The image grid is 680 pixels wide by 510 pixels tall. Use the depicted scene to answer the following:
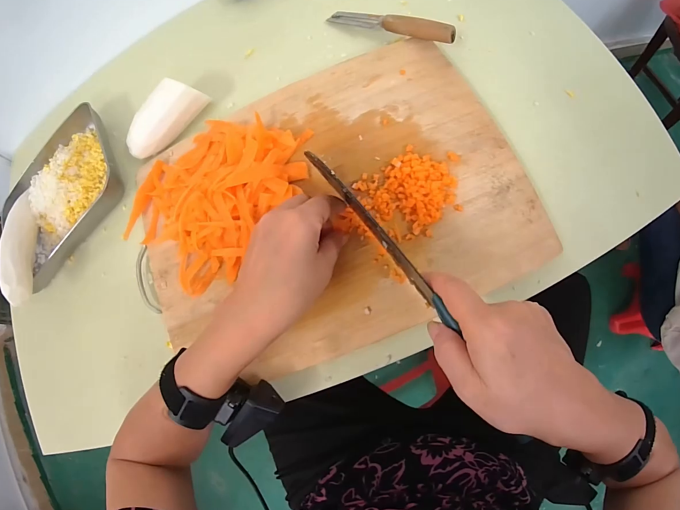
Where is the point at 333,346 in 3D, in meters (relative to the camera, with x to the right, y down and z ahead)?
(-0.005, 0.078, 0.294)

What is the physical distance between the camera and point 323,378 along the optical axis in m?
0.306

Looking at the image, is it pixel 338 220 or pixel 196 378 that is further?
pixel 338 220

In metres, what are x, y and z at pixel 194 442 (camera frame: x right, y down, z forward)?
(-0.119, 0.157, 0.247)

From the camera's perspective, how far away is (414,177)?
0.301m

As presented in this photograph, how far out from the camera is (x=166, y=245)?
1.085 feet

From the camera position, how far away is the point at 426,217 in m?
0.295

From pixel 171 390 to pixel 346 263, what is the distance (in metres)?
0.179

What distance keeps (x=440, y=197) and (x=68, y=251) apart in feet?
1.476

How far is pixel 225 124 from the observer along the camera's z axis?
1.135ft

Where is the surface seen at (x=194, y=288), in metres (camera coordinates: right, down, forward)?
(-0.138, 0.032, 0.318)

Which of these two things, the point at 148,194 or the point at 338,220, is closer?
the point at 338,220

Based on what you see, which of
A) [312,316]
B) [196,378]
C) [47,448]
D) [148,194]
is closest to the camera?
[196,378]

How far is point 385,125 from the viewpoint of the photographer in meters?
0.323

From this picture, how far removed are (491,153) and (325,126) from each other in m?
0.163

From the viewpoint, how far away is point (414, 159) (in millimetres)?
306

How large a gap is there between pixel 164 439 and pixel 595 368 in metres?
1.173

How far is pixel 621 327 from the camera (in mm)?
873

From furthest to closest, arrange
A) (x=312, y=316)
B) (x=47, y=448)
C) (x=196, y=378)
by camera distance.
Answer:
(x=47, y=448) → (x=312, y=316) → (x=196, y=378)

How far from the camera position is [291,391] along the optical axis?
30.8 centimetres

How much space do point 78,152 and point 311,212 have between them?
0.380 meters

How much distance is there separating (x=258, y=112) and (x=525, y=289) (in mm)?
317

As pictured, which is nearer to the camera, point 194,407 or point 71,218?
point 194,407
